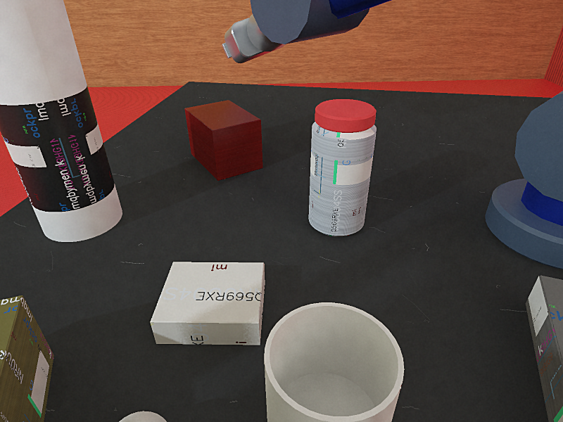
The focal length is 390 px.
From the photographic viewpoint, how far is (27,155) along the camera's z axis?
376mm

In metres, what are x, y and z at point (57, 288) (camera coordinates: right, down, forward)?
(-0.215, 0.074, 0.373)

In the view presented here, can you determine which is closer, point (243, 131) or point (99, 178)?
point (99, 178)

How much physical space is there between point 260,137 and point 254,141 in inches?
0.40

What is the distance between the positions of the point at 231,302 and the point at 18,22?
0.288 m

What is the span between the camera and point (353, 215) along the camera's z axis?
16.46 inches

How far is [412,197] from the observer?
19.91 inches

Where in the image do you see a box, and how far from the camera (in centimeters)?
(224, 138), 52.1 centimeters

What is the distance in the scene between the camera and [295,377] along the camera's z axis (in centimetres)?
28.5

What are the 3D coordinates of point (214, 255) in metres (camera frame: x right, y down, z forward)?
(-0.070, 0.047, 0.412)

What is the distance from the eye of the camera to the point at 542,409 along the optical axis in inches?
10.65

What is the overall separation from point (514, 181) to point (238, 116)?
0.363 m

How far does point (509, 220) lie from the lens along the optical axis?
16.02 inches

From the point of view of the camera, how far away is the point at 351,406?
270mm

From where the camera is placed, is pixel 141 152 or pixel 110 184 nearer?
pixel 110 184

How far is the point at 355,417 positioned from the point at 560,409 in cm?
15.7

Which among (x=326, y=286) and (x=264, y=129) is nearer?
(x=326, y=286)

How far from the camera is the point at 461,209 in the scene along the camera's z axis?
48.1 cm

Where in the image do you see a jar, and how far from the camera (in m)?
[340, 165], 0.382 m
